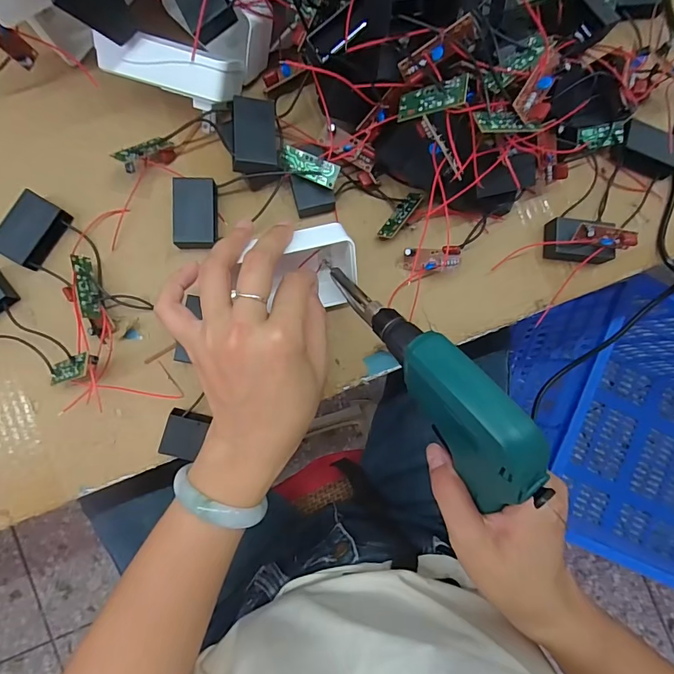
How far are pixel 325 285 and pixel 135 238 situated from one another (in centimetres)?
14.6

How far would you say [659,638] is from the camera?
1.07 meters

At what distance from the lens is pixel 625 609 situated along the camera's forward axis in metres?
1.07

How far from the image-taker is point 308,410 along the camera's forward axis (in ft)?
0.83

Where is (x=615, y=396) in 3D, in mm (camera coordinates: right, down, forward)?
(731, 156, 1111)

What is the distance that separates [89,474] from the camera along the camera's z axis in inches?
11.81

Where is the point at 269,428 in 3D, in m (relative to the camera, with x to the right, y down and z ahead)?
(-0.039, 0.054, 0.248)

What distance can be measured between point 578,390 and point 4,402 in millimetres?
788

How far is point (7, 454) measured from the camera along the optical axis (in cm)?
29.6

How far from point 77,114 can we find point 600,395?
1.22 meters

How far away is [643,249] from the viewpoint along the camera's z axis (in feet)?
1.14

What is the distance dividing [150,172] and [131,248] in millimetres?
59

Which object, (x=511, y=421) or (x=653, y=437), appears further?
(x=653, y=437)

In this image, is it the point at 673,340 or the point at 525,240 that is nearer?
the point at 525,240

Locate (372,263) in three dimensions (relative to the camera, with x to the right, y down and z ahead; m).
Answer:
(0.028, -0.057, 0.329)

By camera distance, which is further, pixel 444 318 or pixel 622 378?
pixel 622 378

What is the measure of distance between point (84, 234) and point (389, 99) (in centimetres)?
23.6

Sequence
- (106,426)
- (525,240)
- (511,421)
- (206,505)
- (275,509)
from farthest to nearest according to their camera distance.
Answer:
1. (275,509)
2. (525,240)
3. (106,426)
4. (206,505)
5. (511,421)

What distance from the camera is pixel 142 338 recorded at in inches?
12.23

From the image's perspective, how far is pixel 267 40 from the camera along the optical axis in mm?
307

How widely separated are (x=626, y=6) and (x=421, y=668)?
1.668ft

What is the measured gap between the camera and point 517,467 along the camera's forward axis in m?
0.20

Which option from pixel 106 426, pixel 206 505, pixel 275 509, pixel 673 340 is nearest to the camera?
pixel 206 505
